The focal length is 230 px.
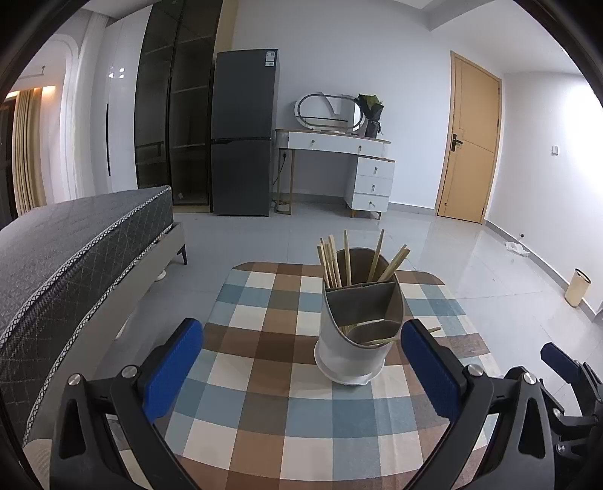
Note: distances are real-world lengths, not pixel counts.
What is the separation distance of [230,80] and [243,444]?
6.484 ft

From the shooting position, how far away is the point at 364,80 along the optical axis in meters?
1.750

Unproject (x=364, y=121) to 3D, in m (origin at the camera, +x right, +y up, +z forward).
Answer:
(0.619, 1.319, 1.932)

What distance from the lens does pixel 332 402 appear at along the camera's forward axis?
0.288 m

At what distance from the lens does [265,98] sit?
1.422 m

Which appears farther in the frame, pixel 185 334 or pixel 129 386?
pixel 185 334

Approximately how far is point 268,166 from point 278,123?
25.78 inches

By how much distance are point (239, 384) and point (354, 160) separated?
6.493ft

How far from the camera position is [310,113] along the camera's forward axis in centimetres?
191.3

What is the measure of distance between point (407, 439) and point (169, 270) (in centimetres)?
126.9

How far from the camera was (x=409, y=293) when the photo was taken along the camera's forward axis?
1.732ft

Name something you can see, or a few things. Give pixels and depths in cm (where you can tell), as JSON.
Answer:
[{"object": "bed", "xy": [75, 256]}, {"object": "wooden door", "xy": [470, 139], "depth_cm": 198.8}, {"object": "checkered tablecloth", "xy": [263, 362], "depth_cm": 34.8}, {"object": "glass cabinet", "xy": [173, 112]}, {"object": "white utensil holder", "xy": [354, 332], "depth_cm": 27.5}, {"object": "white vanity desk", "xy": [339, 150], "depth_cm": 169.7}]

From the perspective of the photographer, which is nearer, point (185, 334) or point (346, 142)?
point (185, 334)

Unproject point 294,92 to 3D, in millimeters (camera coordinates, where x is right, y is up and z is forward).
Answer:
(-61, 1570, 1826)

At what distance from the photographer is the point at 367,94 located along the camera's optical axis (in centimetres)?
182.7

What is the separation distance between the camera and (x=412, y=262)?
1.413 meters

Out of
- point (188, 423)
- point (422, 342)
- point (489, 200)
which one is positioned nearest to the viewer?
point (422, 342)

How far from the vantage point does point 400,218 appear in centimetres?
221.6
